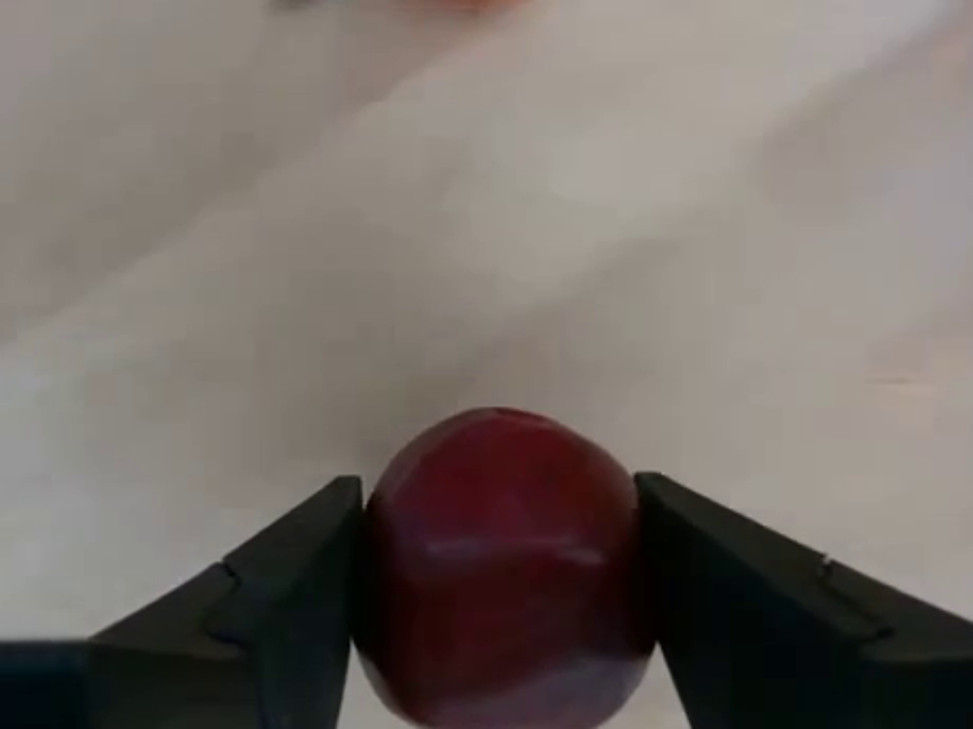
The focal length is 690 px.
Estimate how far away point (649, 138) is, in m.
0.13
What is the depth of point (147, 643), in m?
0.06
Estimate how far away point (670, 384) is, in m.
0.14
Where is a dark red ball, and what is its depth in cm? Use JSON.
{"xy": [503, 571], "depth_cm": 8.5}
